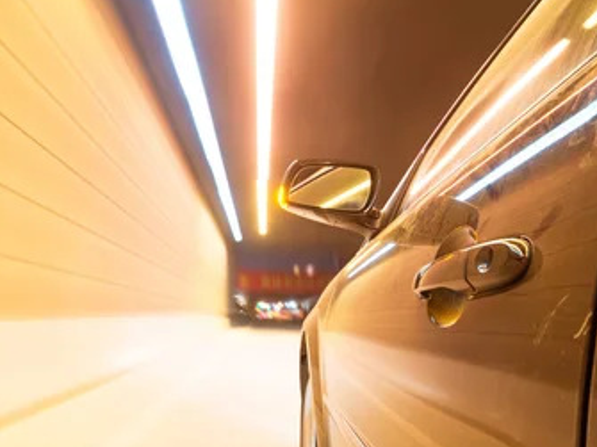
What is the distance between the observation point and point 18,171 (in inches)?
90.6

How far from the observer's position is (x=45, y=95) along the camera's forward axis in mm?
2653

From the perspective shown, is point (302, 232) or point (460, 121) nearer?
point (460, 121)

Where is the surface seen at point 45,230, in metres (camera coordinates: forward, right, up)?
(2.60, -1.61, -0.04)

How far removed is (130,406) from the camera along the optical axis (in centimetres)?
327

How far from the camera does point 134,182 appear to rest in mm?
4602

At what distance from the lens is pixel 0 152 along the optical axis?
2.13m

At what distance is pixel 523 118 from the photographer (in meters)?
0.69

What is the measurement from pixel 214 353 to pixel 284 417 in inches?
168

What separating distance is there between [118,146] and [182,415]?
2.51 metres

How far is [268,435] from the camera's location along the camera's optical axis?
288 cm

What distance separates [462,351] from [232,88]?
5.54 m

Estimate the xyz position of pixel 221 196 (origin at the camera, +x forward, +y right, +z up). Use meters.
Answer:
(10.70, -1.92, 0.62)

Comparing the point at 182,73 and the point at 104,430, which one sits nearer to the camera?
the point at 104,430

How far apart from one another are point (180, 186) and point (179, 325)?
2303 millimetres

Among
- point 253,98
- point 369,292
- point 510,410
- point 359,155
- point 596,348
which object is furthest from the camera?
point 359,155

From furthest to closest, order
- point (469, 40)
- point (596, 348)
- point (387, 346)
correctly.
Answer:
1. point (469, 40)
2. point (387, 346)
3. point (596, 348)

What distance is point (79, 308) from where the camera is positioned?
3062mm

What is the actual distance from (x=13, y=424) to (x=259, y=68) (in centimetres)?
449

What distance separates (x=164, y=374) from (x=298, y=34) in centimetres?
393

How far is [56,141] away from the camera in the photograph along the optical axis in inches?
109

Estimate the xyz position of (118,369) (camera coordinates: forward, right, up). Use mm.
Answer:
(3689, -1627, -1317)

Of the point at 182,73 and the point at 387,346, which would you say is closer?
the point at 387,346
